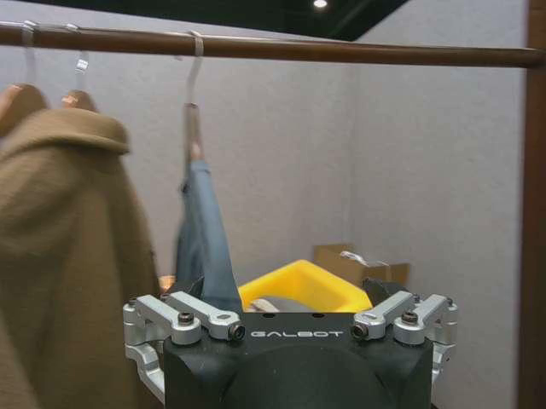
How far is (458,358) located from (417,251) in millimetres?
431

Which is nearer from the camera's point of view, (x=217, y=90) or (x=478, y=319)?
(x=478, y=319)

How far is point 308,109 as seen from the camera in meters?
2.213

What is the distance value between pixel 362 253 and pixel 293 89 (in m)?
1.136

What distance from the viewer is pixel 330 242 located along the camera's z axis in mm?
2341

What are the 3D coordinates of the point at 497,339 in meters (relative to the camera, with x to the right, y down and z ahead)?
(0.806, 0.472, 1.181)

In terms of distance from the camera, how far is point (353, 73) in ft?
7.478

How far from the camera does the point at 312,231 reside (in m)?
2.294

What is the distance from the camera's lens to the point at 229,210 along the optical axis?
6.922 ft

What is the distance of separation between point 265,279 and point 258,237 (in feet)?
1.110

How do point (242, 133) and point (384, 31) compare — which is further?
point (242, 133)

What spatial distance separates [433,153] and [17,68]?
204.0cm

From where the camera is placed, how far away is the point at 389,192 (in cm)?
169.8

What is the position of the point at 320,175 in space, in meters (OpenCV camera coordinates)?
(0.340, -0.215, 2.275)

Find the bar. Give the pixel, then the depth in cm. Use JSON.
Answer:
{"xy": [341, 51], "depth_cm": 44.0}

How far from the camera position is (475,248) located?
1.222m

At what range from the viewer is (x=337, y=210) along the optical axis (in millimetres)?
2334
